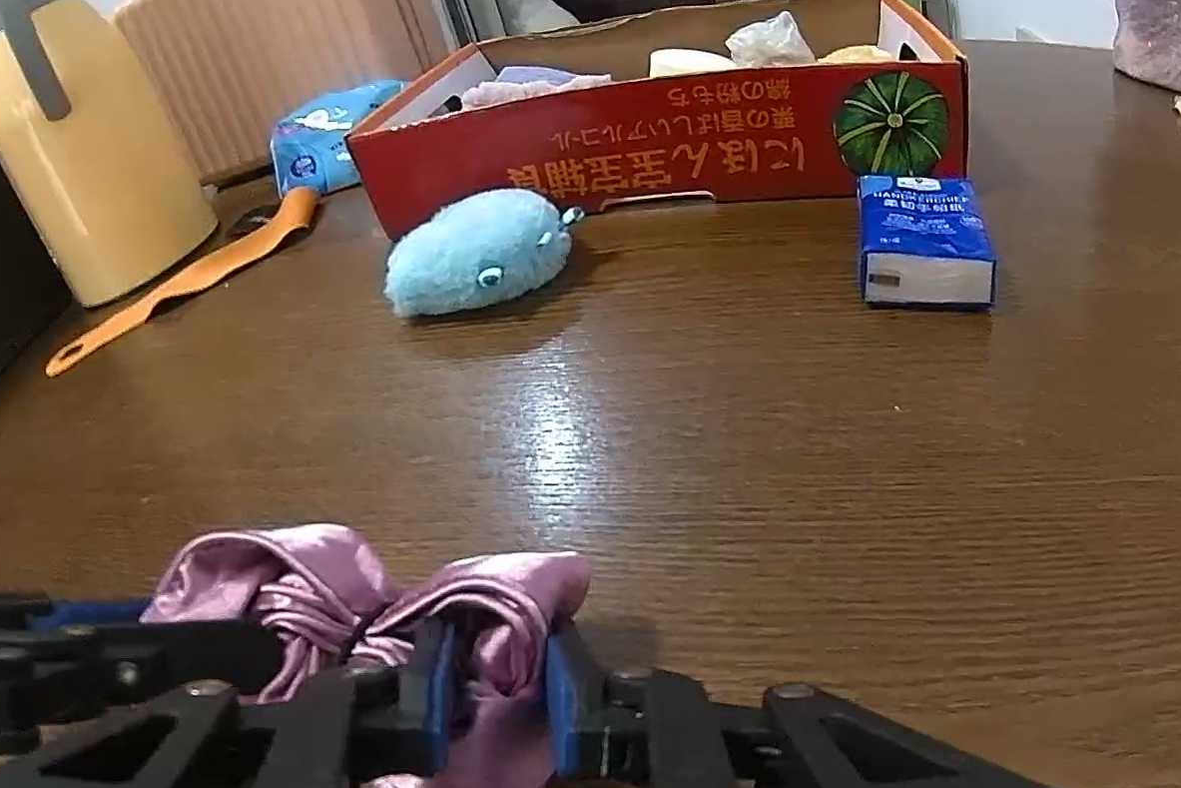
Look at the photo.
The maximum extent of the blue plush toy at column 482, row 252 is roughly 9 centimeters.
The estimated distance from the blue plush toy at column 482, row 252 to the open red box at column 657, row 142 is 11 centimeters.
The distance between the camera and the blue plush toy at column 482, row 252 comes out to 31 centimeters.
